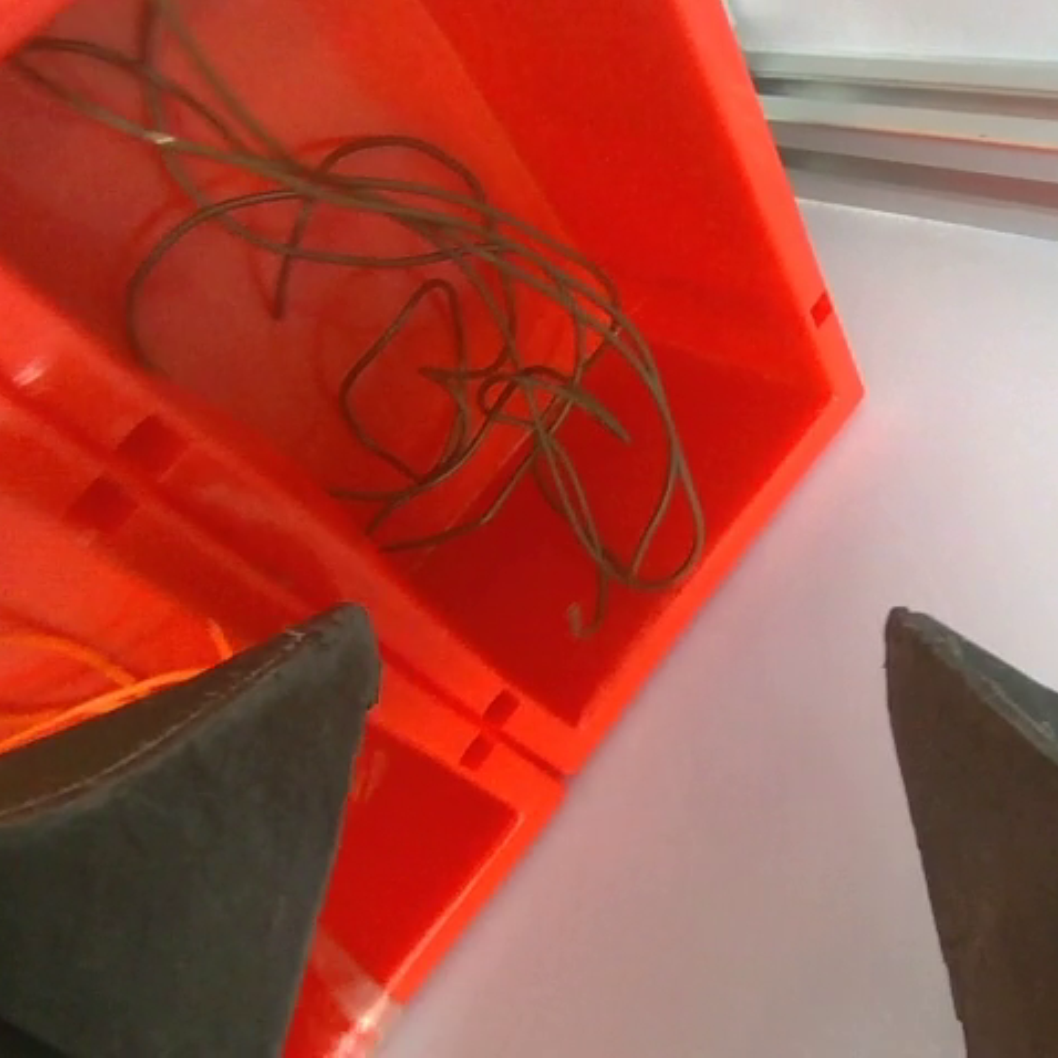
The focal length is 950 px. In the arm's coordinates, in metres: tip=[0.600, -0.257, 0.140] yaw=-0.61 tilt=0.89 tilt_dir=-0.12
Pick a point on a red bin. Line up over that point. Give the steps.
Red bin: pixel (711, 193)
Spot straight below the gripper: (286, 445)
Offset right in the picture: about 0.069 m
Offset up in the picture: about 0.053 m
Picture right, in the arm's axes = (cos(yaw), sin(yaw)) = (cos(-0.61), sin(-0.61)) = (0.820, -0.573)
Picture up, in the arm's axes = (-sin(yaw), cos(yaw)) = (0.573, 0.820)
Move = offset right * picture right + offset up * picture up = 0.069 * (0.820, -0.573) + 0.053 * (0.573, 0.820) = (0.087, 0.004) m
Target = tip + move = (0.600, -0.257) + (0.087, 0.004) = (0.687, -0.253) m
Distance to move = sqrt(0.087^2 + 0.004^2) = 0.087 m
Lined up already (within 0.02 m)? 0.087 >= 0.02, so no
